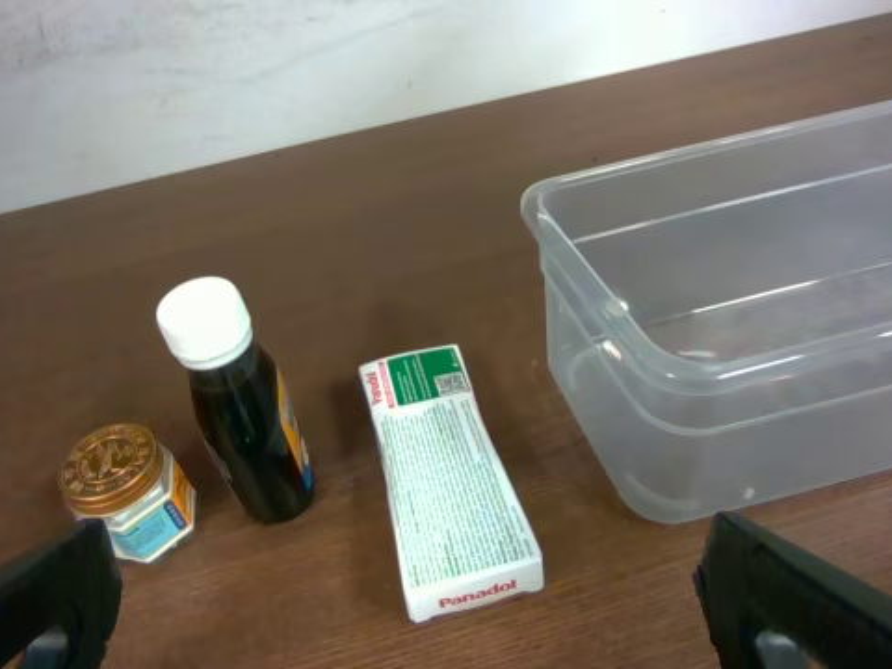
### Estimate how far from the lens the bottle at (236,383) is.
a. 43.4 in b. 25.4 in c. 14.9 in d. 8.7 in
d

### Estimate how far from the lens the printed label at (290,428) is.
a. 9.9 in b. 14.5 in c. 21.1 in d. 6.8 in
a

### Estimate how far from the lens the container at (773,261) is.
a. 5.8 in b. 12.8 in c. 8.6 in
b

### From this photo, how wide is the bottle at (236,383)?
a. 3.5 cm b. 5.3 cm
a

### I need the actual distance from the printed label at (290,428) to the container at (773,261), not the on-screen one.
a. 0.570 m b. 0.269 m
b

